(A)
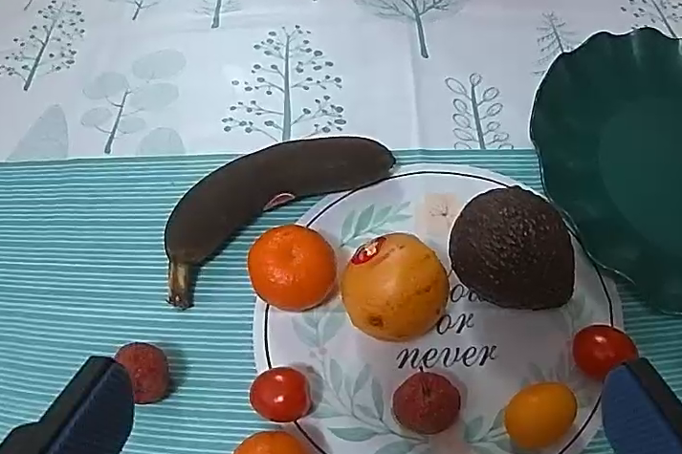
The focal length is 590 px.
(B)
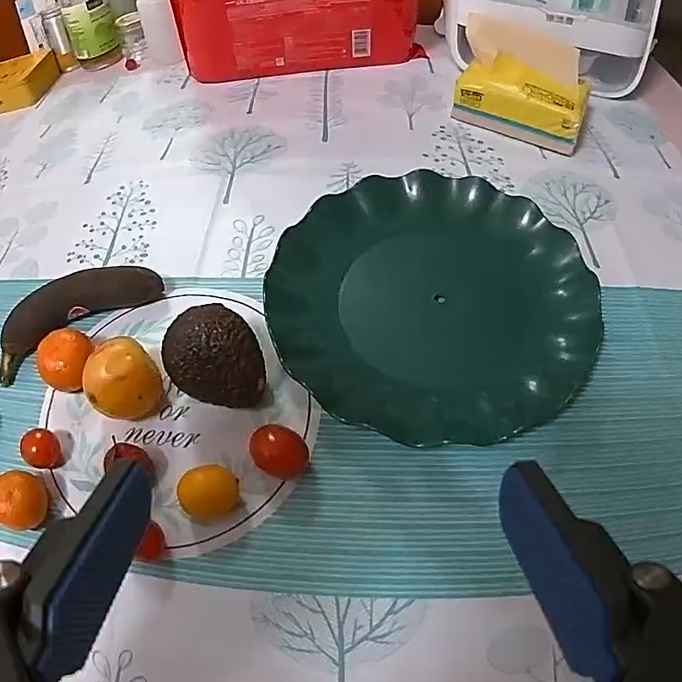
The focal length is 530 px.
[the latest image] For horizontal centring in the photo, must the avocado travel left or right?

Right

